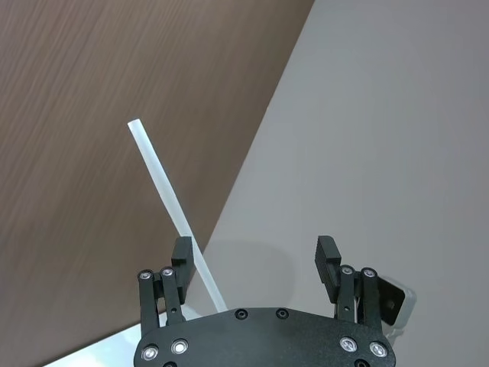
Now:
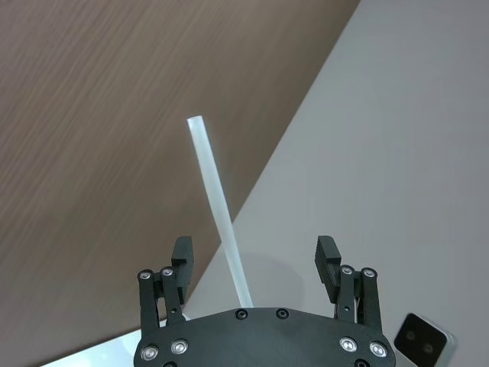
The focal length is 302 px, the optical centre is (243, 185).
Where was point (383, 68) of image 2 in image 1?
[351, 45]
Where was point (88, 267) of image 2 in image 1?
[79, 268]
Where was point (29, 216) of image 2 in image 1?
[12, 227]
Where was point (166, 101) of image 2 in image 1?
[133, 103]
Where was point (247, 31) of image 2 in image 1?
[205, 26]
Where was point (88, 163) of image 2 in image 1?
[63, 170]
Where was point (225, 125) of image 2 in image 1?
[198, 119]
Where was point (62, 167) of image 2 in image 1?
[37, 178]
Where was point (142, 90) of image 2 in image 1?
[106, 96]
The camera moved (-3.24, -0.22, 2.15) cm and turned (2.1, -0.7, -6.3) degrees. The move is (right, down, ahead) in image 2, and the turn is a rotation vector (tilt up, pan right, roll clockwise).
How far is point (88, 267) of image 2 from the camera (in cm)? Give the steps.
In image 1: (79, 268)
Lens distortion: small
With the camera's turn undone = (79, 268) rotated by (-2.1, 0.7, 6.3) degrees = (73, 261)
Disparity in x = 73 - 88 = -15 px
Pixels from centre = 73 - 243 = -170 px
Depth = (focal length · move right - pixels from centre · move ahead) / disparity = (302 · (-3.24) - (-170) · 2.15) / (-15) = (-978.48 - (-365.5)) / (-15) = -612.98 / (-15) = 40.9 cm
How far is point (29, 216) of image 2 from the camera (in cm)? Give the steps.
In image 1: (12, 227)
Lens distortion: small
With the camera's turn undone = (12, 227) rotated by (-2.1, 0.7, 6.3) degrees = (13, 213)
Disparity in x = 13 - 29 = -16 px
Pixels from centre = 13 - 243 = -230 px
Depth = (focal length · move right - pixels from centre · move ahead) / disparity = (302 · (-3.24) - (-230) · 2.15) / (-16) = (-978.48 - (-494.5)) / (-16) = -483.98 / (-16) = 30.2 cm
